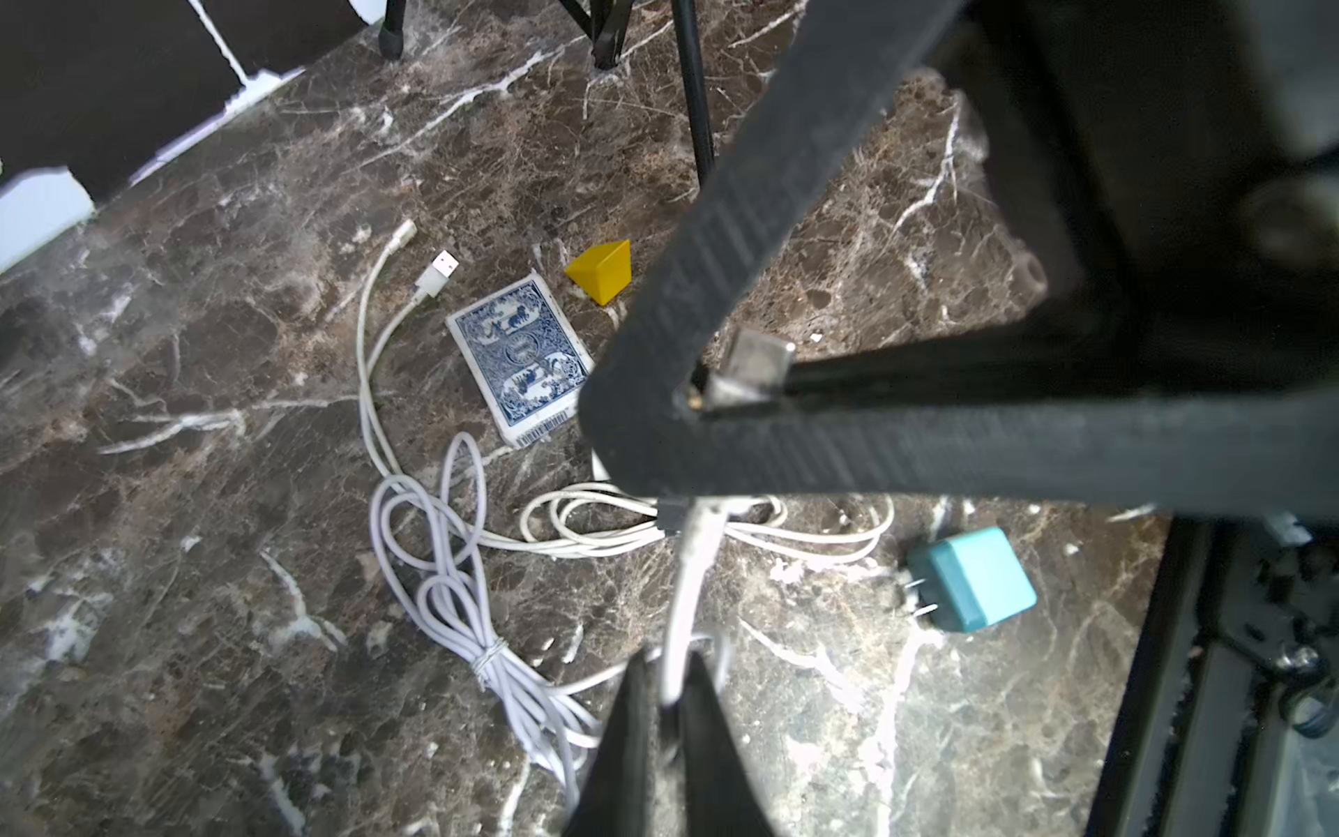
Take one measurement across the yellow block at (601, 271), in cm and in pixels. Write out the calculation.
Actual size ≈ 4.1 cm
Edge pixels: (582, 289), (630, 246)
Size in pixels = √((630 - 582)² + (289 - 246)²) = 64 px
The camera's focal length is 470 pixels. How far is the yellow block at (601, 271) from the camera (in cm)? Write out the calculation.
Distance = focal length × actual size / size in pixels = 470 × 4.1 / 64 = 30.1 cm
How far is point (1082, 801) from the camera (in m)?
0.229
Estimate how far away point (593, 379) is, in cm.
6.0
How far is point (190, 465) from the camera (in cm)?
27.6
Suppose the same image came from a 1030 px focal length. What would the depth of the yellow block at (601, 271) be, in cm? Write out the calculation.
Distance = focal length × actual size / size in pixels = 1030 × 4.1 / 64 = 66.0 cm
